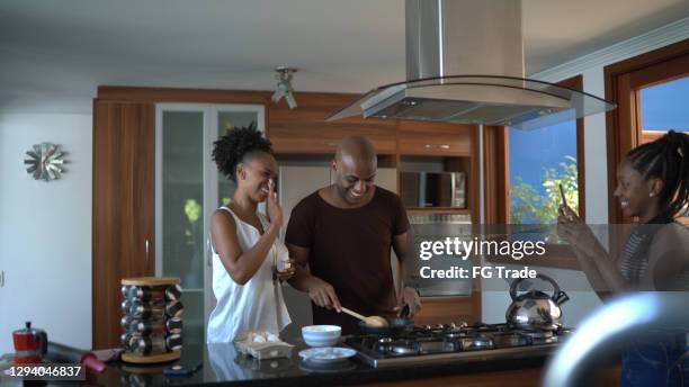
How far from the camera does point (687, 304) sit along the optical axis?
366 millimetres

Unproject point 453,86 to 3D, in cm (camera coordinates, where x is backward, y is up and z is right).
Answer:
(-200, 36, 37)

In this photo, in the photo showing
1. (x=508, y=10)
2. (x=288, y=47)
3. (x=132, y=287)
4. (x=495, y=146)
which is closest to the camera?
(x=132, y=287)

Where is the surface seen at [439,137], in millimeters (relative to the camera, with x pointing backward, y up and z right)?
(-5211, 492, 839)

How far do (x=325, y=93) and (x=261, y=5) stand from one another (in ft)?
6.73

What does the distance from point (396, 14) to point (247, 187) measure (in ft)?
4.72

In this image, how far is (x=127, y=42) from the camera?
349cm

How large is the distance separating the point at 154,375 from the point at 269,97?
348cm

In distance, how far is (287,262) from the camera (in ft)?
6.73

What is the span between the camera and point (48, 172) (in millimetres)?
5711

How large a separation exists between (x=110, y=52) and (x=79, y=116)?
8.10 feet

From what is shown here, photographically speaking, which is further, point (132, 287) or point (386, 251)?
point (386, 251)

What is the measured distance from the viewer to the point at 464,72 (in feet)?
6.73

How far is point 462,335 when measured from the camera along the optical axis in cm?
191

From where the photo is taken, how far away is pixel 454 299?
5180 mm

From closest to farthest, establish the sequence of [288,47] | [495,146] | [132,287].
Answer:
1. [132,287]
2. [288,47]
3. [495,146]

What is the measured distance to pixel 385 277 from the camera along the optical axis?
2.43 metres

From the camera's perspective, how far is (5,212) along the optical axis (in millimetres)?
5645

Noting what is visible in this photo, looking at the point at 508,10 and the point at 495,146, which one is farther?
the point at 495,146

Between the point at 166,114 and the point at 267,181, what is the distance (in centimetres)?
281

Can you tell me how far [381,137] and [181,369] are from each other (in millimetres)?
3669

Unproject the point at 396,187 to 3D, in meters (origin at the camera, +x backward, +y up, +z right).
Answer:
(-4.94, 0.05, 0.44)

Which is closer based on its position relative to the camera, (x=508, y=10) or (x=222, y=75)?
(x=508, y=10)
